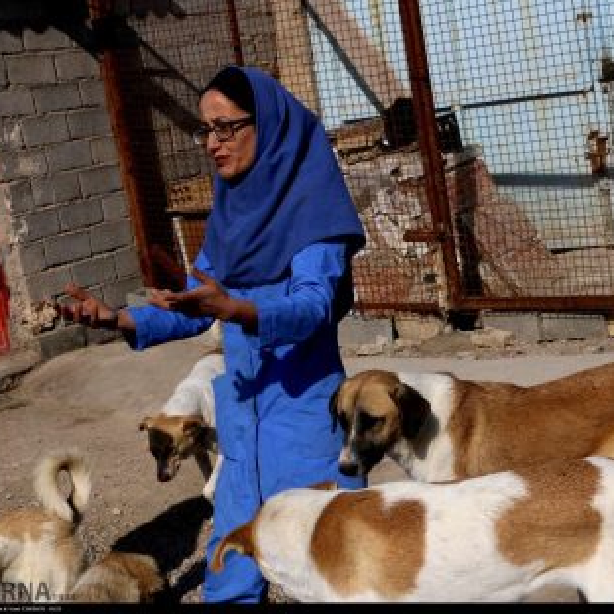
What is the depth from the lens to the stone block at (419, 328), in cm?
766.0
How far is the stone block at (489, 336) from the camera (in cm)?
714.1
